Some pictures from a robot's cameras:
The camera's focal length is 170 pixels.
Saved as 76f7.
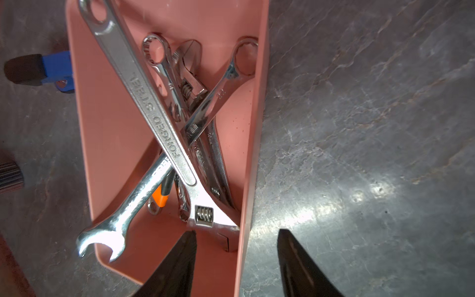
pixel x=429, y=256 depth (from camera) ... 0.16m
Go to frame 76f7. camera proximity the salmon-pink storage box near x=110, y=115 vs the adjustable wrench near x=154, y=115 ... The adjustable wrench
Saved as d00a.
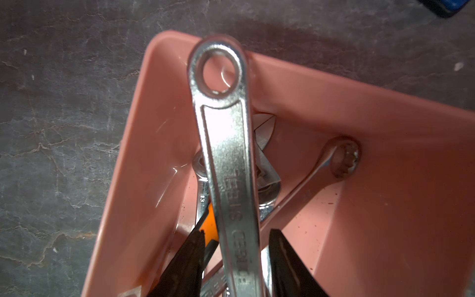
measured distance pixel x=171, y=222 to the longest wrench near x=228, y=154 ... 0.12m
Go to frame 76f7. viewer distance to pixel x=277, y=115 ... 0.18m
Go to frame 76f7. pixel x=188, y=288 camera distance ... 0.08m
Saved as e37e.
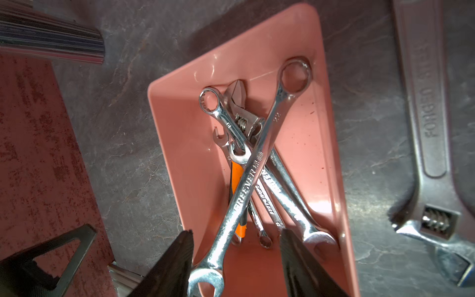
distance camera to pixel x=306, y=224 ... 0.19m
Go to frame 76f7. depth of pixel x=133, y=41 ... 0.12m
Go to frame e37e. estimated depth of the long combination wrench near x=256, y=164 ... 0.18m
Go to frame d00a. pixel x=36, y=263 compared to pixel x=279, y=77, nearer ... Pixel x=279, y=77
